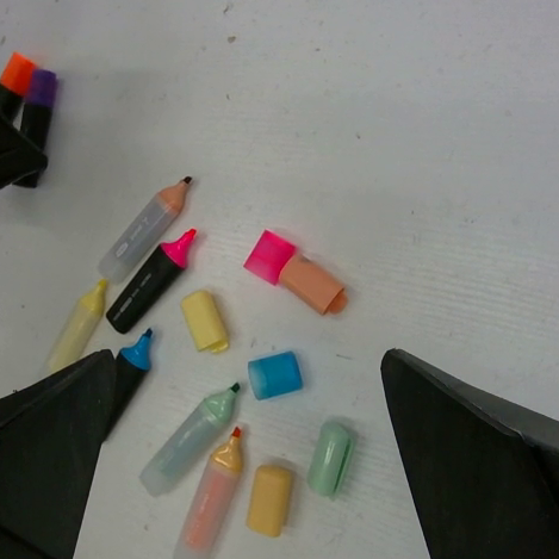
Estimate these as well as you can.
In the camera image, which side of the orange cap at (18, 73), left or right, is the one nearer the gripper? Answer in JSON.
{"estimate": "right"}
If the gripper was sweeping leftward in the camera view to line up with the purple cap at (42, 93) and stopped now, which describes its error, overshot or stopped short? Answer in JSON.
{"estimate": "stopped short"}
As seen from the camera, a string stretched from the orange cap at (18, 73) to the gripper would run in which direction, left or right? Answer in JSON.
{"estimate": "right"}
